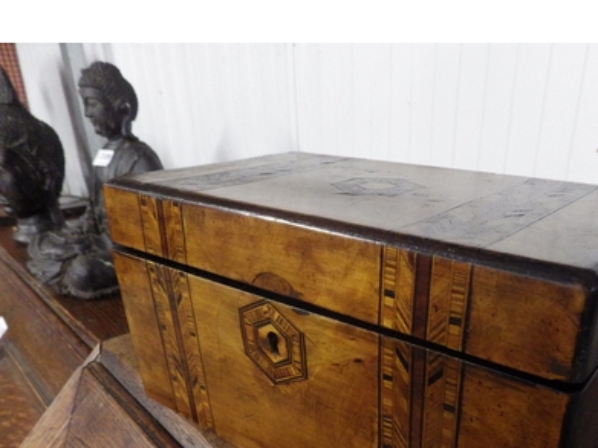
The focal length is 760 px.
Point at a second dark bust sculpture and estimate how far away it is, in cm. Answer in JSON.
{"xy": [113, 161], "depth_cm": 77.3}
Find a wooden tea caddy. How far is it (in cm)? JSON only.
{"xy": [399, 337], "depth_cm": 32.5}
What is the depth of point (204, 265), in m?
0.385
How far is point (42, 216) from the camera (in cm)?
85.0
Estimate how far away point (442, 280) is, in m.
0.304
